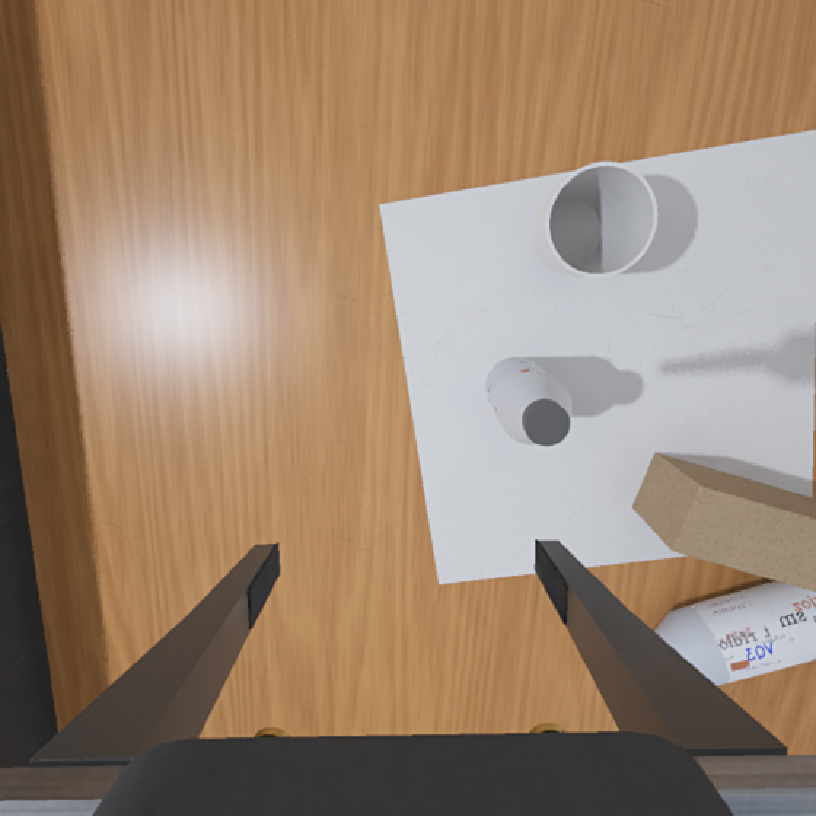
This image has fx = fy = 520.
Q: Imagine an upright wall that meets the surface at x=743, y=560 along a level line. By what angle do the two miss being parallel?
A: 90 degrees
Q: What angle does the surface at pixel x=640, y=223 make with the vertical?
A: 2 degrees
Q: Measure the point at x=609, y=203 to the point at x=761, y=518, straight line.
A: 27 cm
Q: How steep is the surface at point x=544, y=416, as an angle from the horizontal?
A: 0 degrees
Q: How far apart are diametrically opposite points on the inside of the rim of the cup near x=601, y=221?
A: 7 cm
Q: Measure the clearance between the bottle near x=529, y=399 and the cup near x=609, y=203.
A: 7 cm
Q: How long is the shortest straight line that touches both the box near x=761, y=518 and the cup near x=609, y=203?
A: 18 cm
